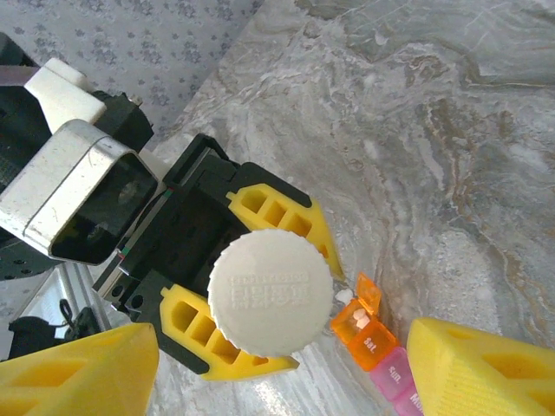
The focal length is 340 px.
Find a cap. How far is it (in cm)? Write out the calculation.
Position in the image: (270, 286)
Edges: (270, 230), (270, 355)
Apparent size = 355 - 230 = 125 px
Real size ≈ 3.9 cm
Distance = focal length × real size / apparent size = 340 × 3.9 / 125 = 10.6 cm
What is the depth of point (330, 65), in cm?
50.9
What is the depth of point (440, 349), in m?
0.08
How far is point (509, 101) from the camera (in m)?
0.34
